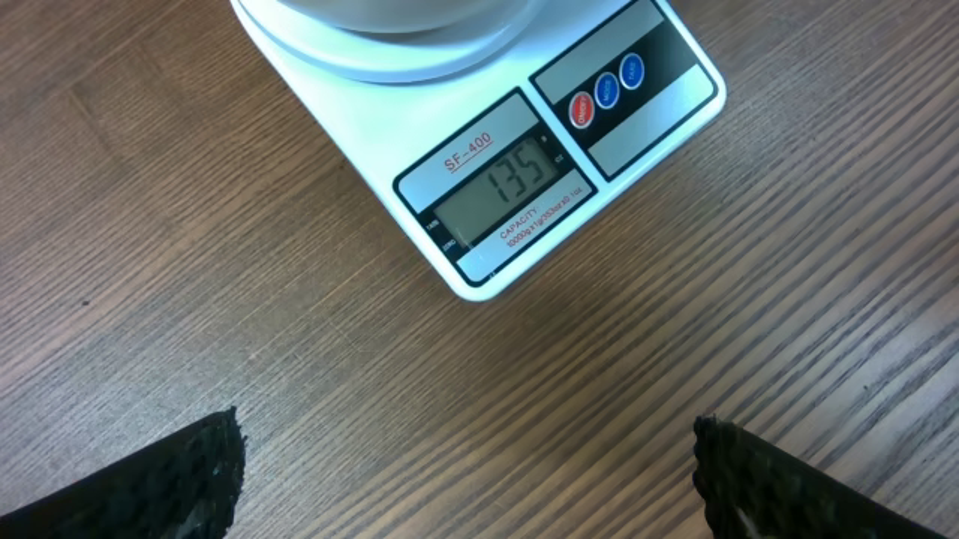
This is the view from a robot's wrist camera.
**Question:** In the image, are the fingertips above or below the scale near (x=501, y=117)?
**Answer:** below

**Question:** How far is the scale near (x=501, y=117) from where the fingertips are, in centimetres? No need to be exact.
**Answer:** 14 cm

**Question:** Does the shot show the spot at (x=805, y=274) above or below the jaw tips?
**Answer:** above

